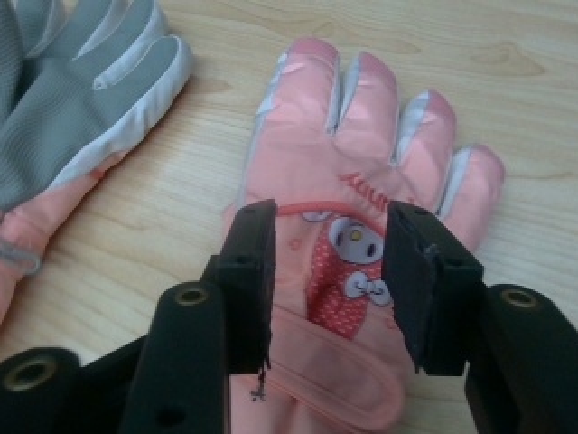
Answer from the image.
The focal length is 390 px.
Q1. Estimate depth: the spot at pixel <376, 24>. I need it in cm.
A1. 23.7

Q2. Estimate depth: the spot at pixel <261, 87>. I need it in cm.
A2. 22.5

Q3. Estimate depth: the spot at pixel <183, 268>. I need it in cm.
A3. 18.4

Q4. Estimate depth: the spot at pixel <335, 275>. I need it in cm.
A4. 14.6

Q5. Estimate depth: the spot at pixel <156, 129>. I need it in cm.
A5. 21.8

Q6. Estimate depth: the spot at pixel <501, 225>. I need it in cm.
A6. 17.9

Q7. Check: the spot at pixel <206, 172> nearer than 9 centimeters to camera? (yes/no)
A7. no

